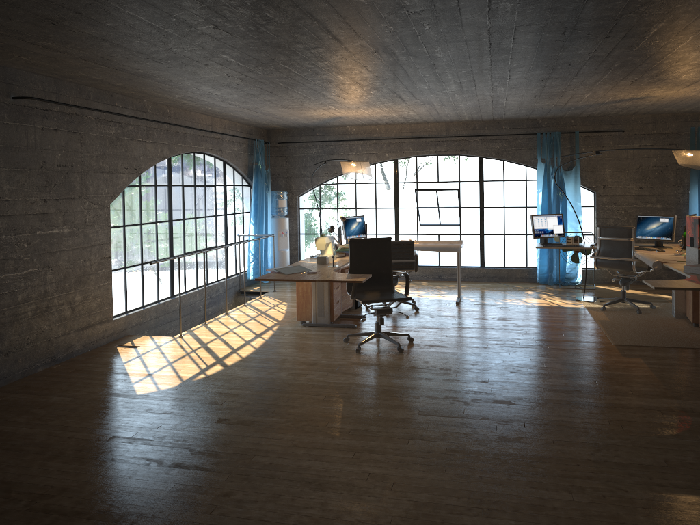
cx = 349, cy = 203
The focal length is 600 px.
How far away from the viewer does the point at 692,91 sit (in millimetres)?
6712

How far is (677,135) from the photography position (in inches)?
345

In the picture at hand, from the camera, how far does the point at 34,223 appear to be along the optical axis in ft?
16.6

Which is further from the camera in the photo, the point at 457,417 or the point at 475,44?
the point at 475,44

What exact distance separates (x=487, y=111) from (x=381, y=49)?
13.4 ft

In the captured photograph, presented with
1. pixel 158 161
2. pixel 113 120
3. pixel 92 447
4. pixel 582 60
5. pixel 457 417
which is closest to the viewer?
pixel 92 447

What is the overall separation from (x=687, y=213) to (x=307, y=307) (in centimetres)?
587

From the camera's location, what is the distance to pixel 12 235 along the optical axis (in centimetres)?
484

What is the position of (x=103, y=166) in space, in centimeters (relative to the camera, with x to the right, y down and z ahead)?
(-244, -37, 597)

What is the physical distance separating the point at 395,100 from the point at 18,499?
527cm

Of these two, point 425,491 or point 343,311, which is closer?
point 425,491

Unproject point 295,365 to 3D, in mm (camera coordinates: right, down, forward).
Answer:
(-465, 1380, 5157)

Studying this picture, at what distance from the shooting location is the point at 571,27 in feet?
12.7

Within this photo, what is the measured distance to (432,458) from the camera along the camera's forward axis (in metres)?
3.36

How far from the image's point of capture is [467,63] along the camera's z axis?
16.2 feet

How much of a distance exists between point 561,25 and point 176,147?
495 centimetres

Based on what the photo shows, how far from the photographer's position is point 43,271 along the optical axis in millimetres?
5163

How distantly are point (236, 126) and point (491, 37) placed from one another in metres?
5.64

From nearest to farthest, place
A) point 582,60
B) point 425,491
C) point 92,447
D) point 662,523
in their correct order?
point 662,523 → point 425,491 → point 92,447 → point 582,60

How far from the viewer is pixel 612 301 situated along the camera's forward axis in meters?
7.22

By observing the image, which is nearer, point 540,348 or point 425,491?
point 425,491

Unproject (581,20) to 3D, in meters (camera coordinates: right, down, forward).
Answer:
(1.42, -1.12, 3.69)

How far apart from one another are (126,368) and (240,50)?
2.86m
